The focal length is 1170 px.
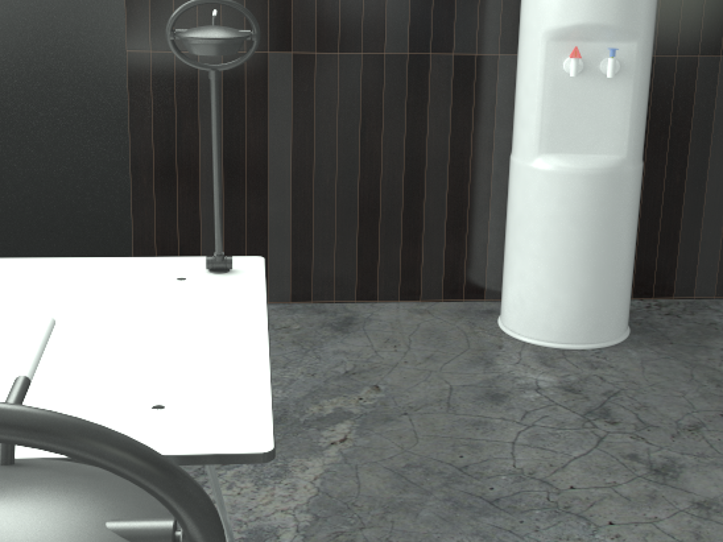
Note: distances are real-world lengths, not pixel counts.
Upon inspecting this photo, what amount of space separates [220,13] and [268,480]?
1622 millimetres

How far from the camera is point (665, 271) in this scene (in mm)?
4205

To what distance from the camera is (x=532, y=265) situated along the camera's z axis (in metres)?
3.70

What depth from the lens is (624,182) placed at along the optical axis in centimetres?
359

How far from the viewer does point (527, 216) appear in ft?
12.1

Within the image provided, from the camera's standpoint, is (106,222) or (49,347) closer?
(49,347)

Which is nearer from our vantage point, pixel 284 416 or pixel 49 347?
pixel 49 347

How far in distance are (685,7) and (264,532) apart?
2325 mm

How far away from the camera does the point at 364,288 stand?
13.5 feet

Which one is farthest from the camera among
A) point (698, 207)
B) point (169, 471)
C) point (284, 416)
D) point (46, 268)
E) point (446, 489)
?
point (698, 207)

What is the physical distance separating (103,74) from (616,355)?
6.18 ft

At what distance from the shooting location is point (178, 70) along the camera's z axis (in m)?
3.80

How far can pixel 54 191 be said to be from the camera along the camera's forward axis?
3.91 meters

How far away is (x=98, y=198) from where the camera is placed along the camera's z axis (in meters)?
3.94

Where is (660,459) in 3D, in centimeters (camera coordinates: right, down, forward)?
(76, 48, 302)

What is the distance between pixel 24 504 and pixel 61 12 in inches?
141

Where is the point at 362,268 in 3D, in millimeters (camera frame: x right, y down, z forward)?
(2, -11, 4094)

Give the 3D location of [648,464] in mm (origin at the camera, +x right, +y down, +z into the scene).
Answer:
(723, 486, 2993)

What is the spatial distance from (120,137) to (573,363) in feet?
5.39

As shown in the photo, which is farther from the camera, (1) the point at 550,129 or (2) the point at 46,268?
(1) the point at 550,129

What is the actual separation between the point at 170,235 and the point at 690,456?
1.87 meters

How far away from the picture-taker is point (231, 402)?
1.68 m

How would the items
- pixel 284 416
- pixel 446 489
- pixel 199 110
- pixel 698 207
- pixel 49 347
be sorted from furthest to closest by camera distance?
pixel 698 207
pixel 199 110
pixel 284 416
pixel 446 489
pixel 49 347
